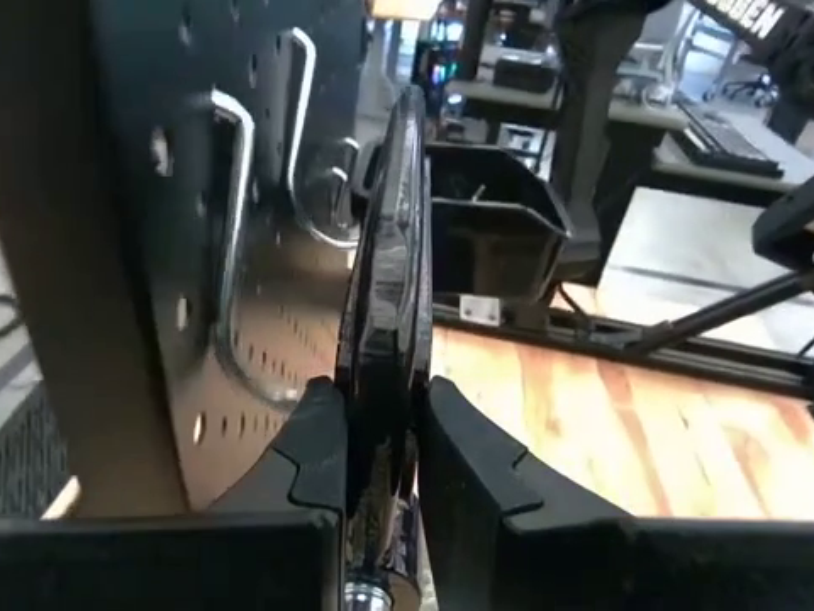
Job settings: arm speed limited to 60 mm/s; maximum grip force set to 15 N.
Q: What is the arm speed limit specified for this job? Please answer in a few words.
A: 60 mm/s.
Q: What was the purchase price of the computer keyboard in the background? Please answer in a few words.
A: Cannot be determined from the photo.
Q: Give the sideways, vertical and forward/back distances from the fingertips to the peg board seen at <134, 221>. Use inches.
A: Left by 1.5 inches; up by 1.6 inches; back by 1.0 inches
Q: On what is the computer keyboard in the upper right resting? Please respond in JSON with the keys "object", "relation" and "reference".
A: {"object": "keyboard", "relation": "on", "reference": "desk"}
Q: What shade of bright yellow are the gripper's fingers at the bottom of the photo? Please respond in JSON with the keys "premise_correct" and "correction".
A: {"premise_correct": false, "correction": "The gripper's fingers are black, not bright yellow."}
